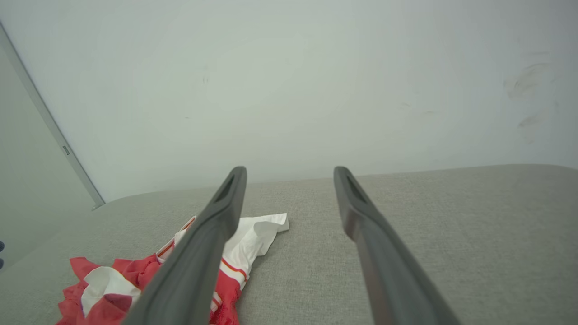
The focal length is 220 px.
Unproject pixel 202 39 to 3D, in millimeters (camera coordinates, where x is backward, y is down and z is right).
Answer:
(-557, -308, -216)

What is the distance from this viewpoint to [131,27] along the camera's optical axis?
1.922ft

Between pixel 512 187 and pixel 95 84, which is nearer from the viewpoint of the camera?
pixel 512 187

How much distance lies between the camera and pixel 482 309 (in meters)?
0.178

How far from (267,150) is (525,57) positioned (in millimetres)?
622

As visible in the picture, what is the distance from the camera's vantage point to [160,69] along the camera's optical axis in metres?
0.617

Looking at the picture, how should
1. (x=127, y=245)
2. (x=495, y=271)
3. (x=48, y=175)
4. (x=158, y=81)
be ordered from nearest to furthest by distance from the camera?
(x=495, y=271)
(x=127, y=245)
(x=158, y=81)
(x=48, y=175)

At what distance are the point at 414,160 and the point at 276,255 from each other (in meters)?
0.454

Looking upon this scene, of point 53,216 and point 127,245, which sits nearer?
point 127,245

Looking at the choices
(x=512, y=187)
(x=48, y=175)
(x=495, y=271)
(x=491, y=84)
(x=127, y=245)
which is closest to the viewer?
(x=495, y=271)

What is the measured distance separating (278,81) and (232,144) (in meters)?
0.235

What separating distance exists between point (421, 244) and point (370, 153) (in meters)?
0.351

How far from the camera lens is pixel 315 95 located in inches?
21.68

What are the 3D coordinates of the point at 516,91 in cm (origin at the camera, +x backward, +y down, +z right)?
(-44.8, -14.7, 49.5)

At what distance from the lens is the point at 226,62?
567mm

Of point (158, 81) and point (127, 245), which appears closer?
point (127, 245)

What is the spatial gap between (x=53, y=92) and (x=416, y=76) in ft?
3.809

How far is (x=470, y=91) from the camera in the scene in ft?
1.541

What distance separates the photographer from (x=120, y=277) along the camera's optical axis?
21.3cm

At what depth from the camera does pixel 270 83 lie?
562 millimetres

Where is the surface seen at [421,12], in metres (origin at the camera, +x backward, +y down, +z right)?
(-0.435, -0.301, 0.274)

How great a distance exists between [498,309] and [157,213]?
1.796 feet

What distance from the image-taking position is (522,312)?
0.550 ft
